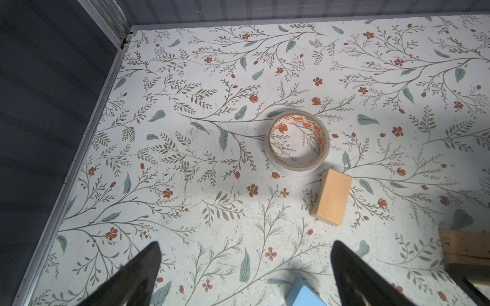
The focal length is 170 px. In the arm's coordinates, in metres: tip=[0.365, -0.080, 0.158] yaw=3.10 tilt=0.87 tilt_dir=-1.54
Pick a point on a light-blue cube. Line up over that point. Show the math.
Light-blue cube: pixel (300, 291)
Going straight down, the gripper lands at: (254, 240)
Offset right in the image ≈ 0.049 m
Offset up in the image ≈ -0.045 m
Image right, in the arm's axes = (cos(yaw), sin(yaw)) = (cos(3.10), sin(3.10)) = (-0.999, 0.042)
Image up, in the arm's axes = (-sin(yaw), cos(yaw)) = (-0.042, -0.999)
Move = offset right × image right + offset up × image up = 0.049 × (-0.999, 0.042) + (-0.045) × (-0.042, -0.999) = (-0.047, 0.047) m
New position = tip + move = (0.365, -0.080) + (-0.047, 0.047) = (0.318, -0.033) m
Length of the move = √((-0.047)² + 0.047²) = 0.066 m
Lined up to begin with (within 0.02 m)? 0.066 ≥ 0.02, so no
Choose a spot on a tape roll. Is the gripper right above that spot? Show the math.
Tape roll: pixel (296, 139)
Going straight down, the gripper lands at: (254, 240)
Offset right in the image ≈ 0.072 m
Offset up in the image ≈ 0.135 m
Image right, in the arm's axes = (cos(yaw), sin(yaw)) = (cos(3.10), sin(3.10)) = (-0.999, 0.042)
Image up, in the arm's axes = (-sin(yaw), cos(yaw)) = (-0.042, -0.999)
Move = offset right × image right + offset up × image up = 0.072 × (-0.999, 0.042) + 0.135 × (-0.042, -0.999) = (-0.078, -0.132) m
New position = tip + move = (0.365, -0.080) + (-0.078, -0.132) = (0.287, -0.212) m
Length of the move = √((-0.078)² + (-0.132)²) = 0.153 m
Lined up (within 0.02 m)? 0.153 ≥ 0.02, so no
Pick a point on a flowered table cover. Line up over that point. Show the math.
Flowered table cover: pixel (179, 182)
Going straight down, the gripper lands at: (254, 240)
Offset right in the image ≈ -0.111 m
Offset up in the image ≈ 0.077 m
Image right, in the arm's axes = (cos(yaw), sin(yaw)) = (cos(3.10), sin(3.10)) = (-0.999, 0.042)
Image up, in the arm's axes = (-sin(yaw), cos(yaw)) = (-0.042, -0.999)
Move = offset right × image right + offset up × image up = -0.111 × (-0.999, 0.042) + 0.077 × (-0.042, -0.999) = (0.108, -0.082) m
New position = tip + move = (0.365, -0.080) + (0.108, -0.082) = (0.473, -0.162) m
Length of the move = √(0.108² + (-0.082)²) = 0.136 m
Lined up to begin with (within 0.02 m)? 0.136 ≥ 0.02, so no
